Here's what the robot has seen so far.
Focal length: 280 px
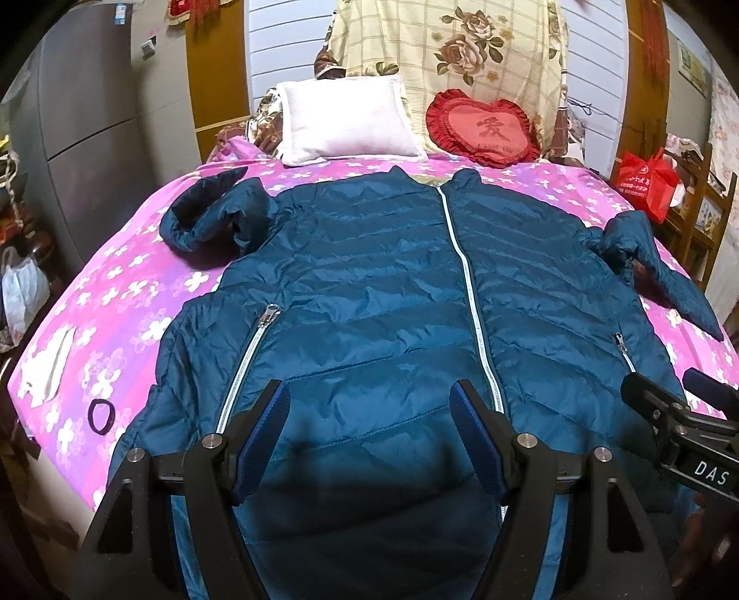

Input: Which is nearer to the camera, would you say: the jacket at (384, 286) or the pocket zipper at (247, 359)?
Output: the pocket zipper
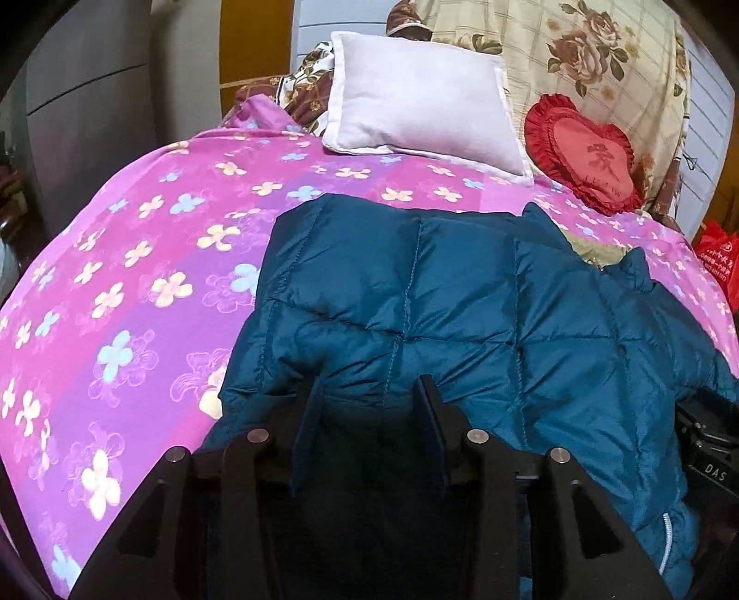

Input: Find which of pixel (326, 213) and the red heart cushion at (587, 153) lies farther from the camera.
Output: the red heart cushion at (587, 153)
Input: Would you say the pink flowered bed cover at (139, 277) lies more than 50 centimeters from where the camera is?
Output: no
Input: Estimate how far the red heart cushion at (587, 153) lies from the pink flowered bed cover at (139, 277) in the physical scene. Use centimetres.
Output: 95.5 centimeters
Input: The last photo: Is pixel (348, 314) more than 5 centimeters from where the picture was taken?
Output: yes
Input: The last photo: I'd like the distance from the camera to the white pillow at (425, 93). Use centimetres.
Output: 40.5 centimeters
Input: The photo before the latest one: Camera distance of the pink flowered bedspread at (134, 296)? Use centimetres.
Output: 30.7 centimeters
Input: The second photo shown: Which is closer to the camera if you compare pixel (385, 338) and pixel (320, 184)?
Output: pixel (385, 338)
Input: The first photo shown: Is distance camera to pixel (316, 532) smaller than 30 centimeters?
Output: yes
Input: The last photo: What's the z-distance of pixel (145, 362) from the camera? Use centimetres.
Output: 13.8 centimeters
